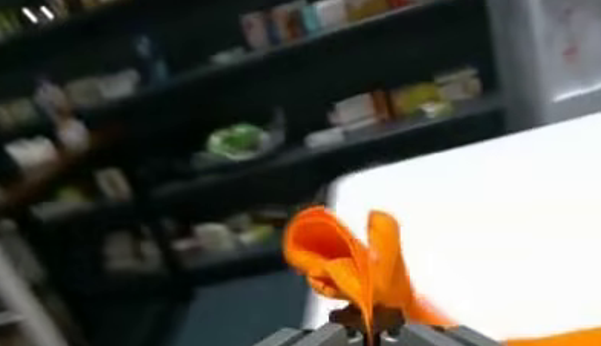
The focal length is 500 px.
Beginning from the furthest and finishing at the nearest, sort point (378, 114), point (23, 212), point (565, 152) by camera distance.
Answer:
point (378, 114), point (23, 212), point (565, 152)

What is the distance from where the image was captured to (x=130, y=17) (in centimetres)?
199.5

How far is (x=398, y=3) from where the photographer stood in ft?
5.666

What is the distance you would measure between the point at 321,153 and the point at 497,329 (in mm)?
1440

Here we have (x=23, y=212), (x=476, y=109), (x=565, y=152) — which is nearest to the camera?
(x=565, y=152)

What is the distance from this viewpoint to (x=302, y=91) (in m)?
1.973

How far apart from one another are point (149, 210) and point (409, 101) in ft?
3.373

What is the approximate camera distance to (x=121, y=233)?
2.254 meters

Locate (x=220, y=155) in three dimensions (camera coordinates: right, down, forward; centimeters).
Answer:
(-28.2, -6.2, 184.3)

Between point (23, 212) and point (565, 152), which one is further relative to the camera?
point (23, 212)

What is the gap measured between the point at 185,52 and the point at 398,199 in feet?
5.400

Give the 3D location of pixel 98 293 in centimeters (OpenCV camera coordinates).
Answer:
(-87.1, 52.2, 222.8)

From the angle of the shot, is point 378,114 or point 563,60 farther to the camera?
point 378,114

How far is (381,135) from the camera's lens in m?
1.722

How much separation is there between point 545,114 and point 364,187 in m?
1.176

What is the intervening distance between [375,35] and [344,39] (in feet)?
0.371

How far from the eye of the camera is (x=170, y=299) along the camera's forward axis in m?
2.074

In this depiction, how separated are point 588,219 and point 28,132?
210.2cm

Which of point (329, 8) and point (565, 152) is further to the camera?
point (329, 8)

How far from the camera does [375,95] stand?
185.3 centimetres

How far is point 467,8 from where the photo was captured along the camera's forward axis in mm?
1757

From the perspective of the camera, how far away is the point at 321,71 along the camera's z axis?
1929 millimetres

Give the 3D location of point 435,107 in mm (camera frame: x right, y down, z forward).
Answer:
(464, -222, 1704)
